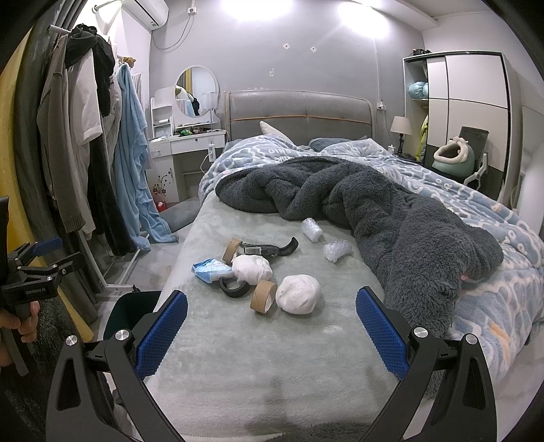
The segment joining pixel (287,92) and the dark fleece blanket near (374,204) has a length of 1.811 m.
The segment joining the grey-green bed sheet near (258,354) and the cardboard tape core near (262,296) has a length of 0.082 m.
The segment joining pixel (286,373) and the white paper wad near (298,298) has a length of 0.104 m.
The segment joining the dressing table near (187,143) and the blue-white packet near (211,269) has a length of 1.594 m.
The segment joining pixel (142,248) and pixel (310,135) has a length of 1.707 m.
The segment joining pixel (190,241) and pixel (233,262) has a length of 0.223 m.
